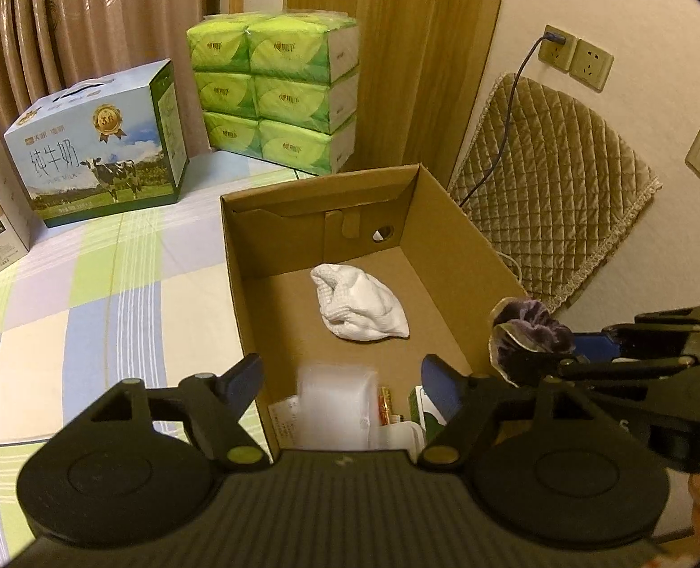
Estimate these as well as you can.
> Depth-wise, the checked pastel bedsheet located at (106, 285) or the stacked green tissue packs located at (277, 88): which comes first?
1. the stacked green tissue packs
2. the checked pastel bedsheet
2. the checked pastel bedsheet
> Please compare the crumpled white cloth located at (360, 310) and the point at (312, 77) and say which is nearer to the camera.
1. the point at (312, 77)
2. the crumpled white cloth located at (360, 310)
2. the crumpled white cloth located at (360, 310)
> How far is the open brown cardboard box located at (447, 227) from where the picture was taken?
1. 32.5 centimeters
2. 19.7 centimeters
1. 32.5 centimeters
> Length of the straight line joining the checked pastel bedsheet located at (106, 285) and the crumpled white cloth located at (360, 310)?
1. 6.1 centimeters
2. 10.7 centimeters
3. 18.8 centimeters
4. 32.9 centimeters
4. 32.9 centimeters
